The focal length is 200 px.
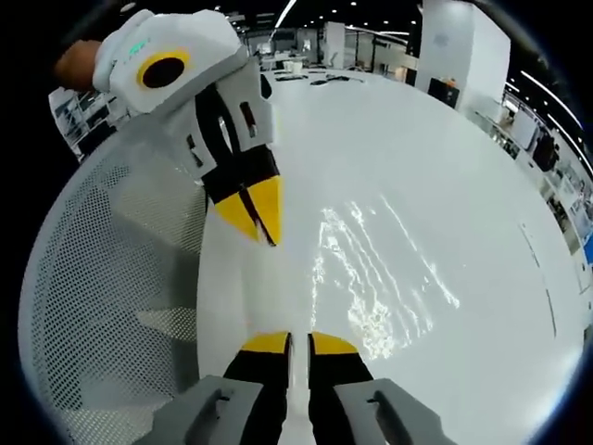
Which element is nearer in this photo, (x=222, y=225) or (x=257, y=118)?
(x=257, y=118)

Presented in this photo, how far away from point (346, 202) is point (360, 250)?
6.7cm

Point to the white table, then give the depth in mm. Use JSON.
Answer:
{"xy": [435, 176], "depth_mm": 264}

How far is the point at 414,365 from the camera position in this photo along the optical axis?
121 mm

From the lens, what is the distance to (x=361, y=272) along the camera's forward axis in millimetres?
175

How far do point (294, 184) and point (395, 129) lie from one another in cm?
31.8

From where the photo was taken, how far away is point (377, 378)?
11.9 cm

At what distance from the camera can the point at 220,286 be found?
16.9 cm

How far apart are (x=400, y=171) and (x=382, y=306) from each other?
0.219 m

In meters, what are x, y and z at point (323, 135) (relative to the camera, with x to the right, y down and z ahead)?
(0.049, -0.190, 0.324)

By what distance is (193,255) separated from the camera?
0.191m

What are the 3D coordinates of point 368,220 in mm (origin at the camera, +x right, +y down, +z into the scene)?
(80, -21, 210)

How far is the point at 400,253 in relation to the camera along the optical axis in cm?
18.5

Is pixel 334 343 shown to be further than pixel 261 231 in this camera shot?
No

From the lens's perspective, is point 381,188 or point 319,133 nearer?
point 381,188

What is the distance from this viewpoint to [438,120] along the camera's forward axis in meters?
0.465

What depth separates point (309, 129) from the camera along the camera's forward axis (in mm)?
341

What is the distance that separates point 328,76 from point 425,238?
3.156 feet
